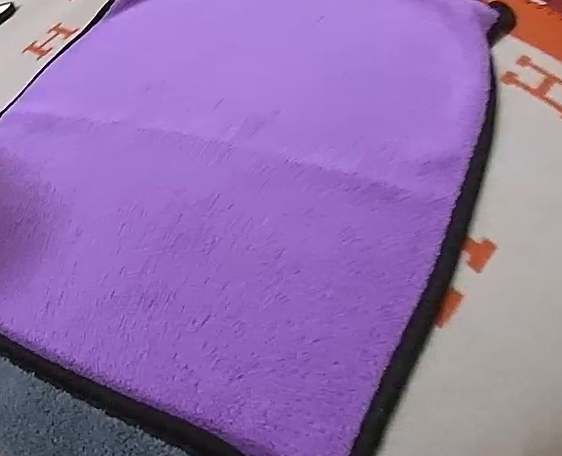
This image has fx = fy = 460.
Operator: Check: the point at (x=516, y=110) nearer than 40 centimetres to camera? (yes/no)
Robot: Yes.
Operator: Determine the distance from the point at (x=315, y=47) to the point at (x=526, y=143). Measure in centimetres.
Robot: Approximately 12.2 centimetres.
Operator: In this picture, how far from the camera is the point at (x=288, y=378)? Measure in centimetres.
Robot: Somewhere near 14.1 centimetres.
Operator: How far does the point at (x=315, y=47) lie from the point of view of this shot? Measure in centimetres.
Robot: I'd estimate 24.5 centimetres.
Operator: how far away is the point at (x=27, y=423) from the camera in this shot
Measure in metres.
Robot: It's about 0.127 metres away.
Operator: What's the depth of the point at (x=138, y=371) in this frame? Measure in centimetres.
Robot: The depth is 14.9 centimetres.
